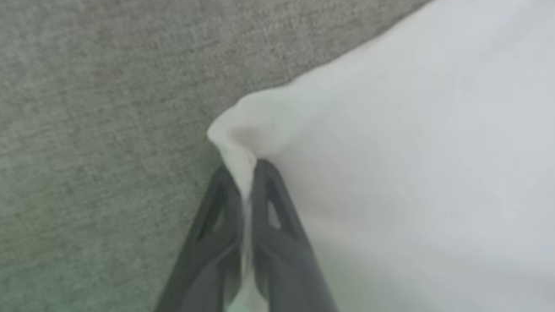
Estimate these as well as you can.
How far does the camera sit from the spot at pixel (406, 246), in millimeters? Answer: I'd estimate 104 millimeters.
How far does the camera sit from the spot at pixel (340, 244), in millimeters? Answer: I'd estimate 100 millimeters.
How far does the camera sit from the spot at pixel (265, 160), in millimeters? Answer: I'd estimate 95 millimeters.
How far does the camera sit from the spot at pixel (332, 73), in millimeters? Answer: I'd estimate 96 millimeters.
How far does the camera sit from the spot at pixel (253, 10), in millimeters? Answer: I'd estimate 91 millimeters.
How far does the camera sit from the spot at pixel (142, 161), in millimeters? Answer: I'd estimate 91 millimeters.
